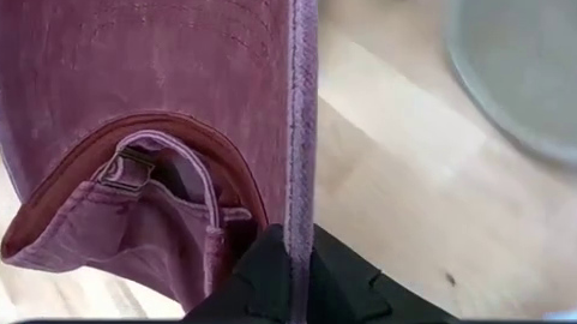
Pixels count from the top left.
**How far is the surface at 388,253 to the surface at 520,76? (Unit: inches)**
5.4 inches.

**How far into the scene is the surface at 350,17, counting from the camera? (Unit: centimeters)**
30.3 centimeters.

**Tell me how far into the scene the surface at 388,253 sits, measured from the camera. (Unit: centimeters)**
26.5 centimeters.

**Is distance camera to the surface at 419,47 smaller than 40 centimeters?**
Yes.

